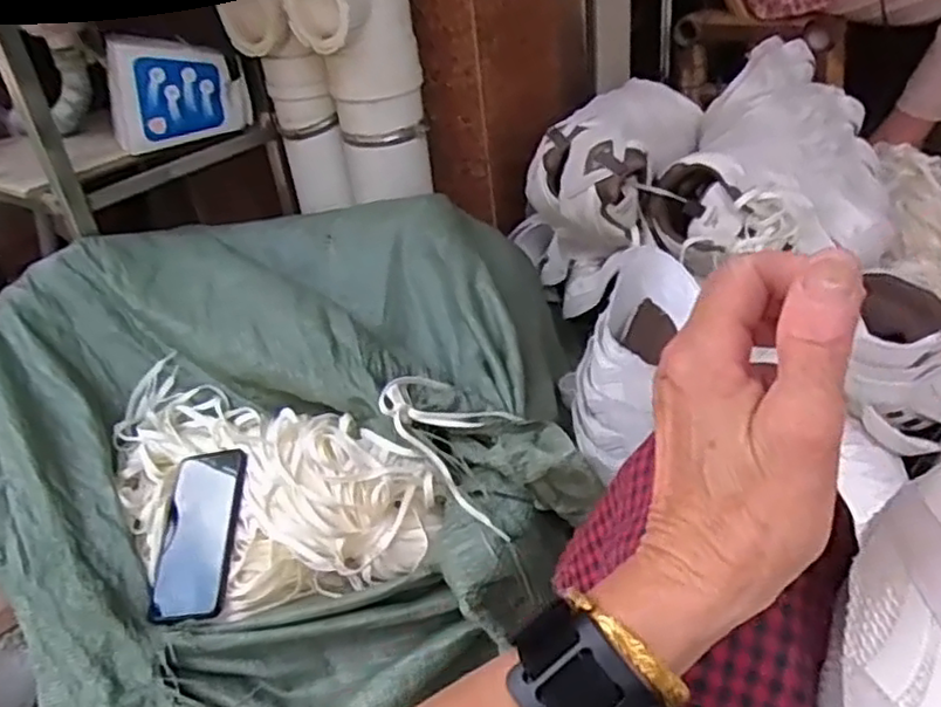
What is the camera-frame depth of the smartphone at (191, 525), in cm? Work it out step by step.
Opposite edges: (211, 453), (183, 621)
Real size across the line of sight ≈ 16.2 cm
Apparent size = √((211 − 183)² + (621 − 453)²) = 170 px
Focal length ≈ 750 px
Distance from the camera = focal length × real size ÷ apparent size = 750 × 16.2 ÷ 170 = 71.5 cm
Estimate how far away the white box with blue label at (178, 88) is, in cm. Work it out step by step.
Opposite edges: (109, 95), (249, 95)
Real size across the line of sight ≈ 18.9 cm
Apparent size = 249 − 109 = 140 px
Distance from the camera = focal length × real size ÷ apparent size = 750 × 18.9 ÷ 140 = 101.2 cm
